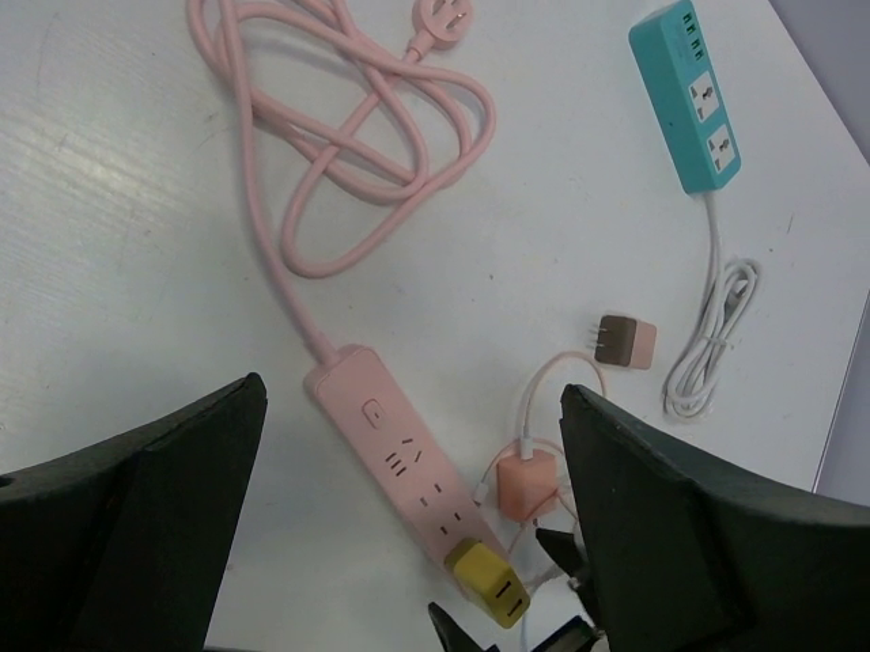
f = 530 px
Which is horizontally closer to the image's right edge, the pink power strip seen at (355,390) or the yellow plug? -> The yellow plug.
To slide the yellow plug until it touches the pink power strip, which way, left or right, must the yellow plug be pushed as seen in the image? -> Left.
